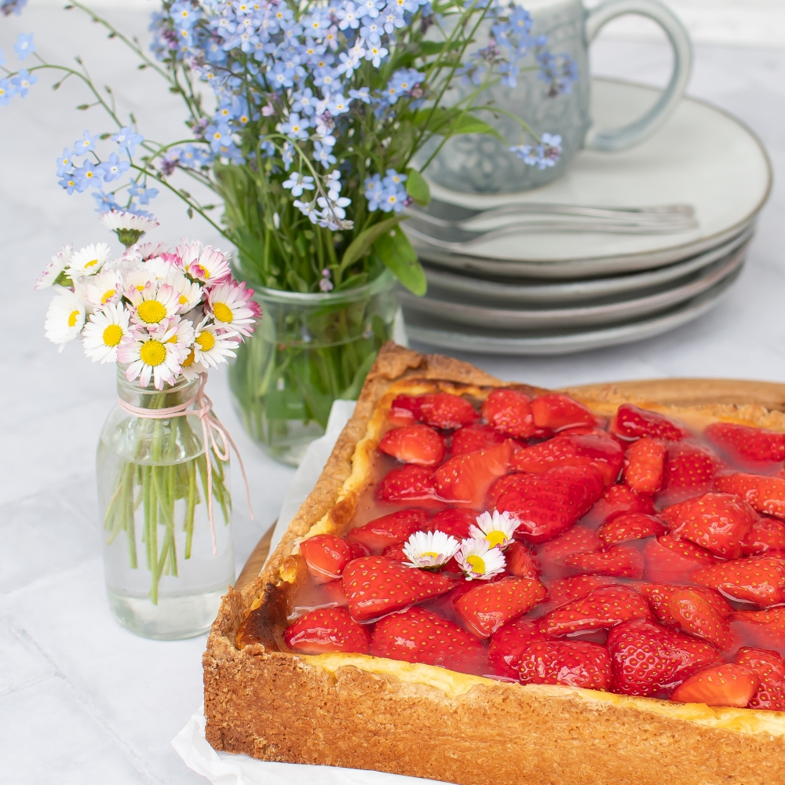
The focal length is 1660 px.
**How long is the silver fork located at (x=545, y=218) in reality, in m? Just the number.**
0.152

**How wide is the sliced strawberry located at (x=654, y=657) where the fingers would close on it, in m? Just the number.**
0.027

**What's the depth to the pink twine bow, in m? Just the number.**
0.689

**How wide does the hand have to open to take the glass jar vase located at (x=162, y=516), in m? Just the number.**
0.055

